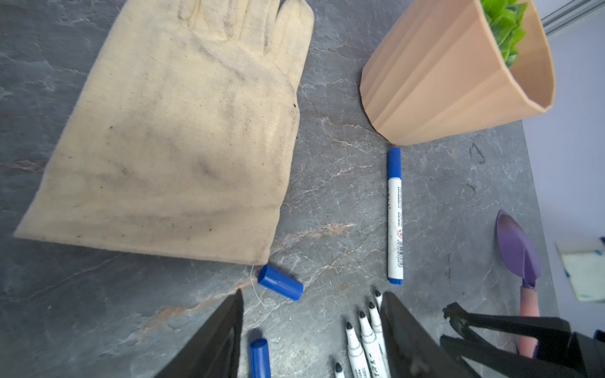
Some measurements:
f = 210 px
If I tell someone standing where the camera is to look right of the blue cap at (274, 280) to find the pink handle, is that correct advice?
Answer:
Yes
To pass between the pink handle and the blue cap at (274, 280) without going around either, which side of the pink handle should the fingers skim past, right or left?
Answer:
Left
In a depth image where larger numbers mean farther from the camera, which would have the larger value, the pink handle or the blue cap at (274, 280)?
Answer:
The pink handle
